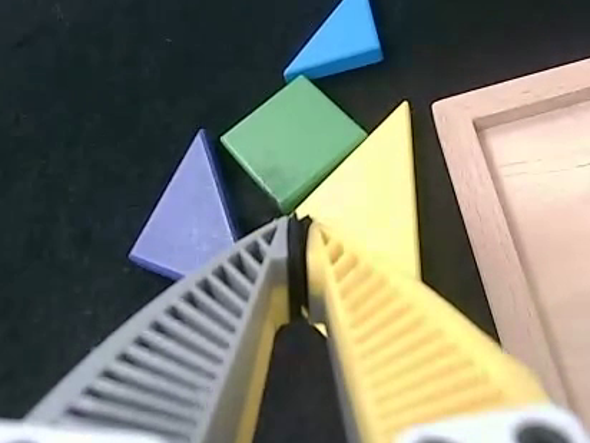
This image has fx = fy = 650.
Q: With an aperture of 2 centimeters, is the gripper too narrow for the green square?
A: Yes
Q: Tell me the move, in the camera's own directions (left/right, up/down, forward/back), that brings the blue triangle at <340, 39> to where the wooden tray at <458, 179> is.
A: 3.4 centimeters right; 4.5 centimeters down; 3.3 centimeters back
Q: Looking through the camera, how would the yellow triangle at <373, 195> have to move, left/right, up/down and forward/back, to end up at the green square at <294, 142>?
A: 2.3 centimeters left; 1.5 centimeters up; 1.4 centimeters forward
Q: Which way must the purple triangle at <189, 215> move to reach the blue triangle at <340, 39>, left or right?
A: Right
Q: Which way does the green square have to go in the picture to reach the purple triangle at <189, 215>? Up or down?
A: Down
